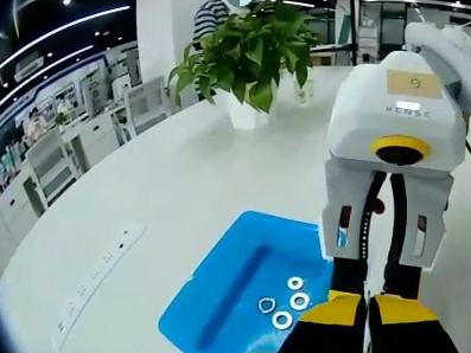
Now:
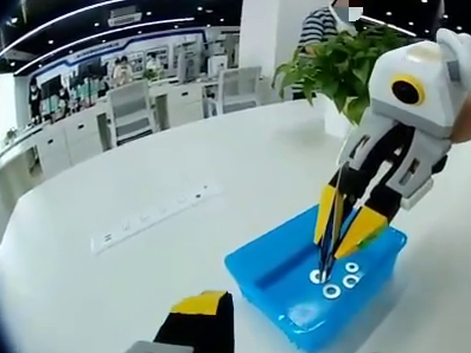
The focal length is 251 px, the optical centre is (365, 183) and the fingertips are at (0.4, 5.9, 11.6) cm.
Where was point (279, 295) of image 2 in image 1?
[227, 345]
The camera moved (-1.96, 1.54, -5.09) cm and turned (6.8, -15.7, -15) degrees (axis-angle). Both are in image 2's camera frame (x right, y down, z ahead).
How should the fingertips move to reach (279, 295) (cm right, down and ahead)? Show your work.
In image 1: (227, 345)
Lens distortion: too large to triangulate
Depth: about 24.1 cm
Right of the camera: about -9.4 cm
Down from the camera: about 12.2 cm
From the fingertips = (right, down, depth) - fingertips = (-9.4, 12.2, 24.1) - (0.4, 5.9, 11.6) = (-9.8, 6.3, 12.5) cm
Between the fingers? no
